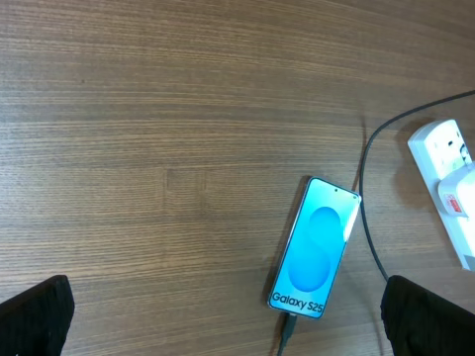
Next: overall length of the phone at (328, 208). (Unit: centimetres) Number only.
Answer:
14.4
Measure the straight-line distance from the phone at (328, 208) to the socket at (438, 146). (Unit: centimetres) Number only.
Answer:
15.7
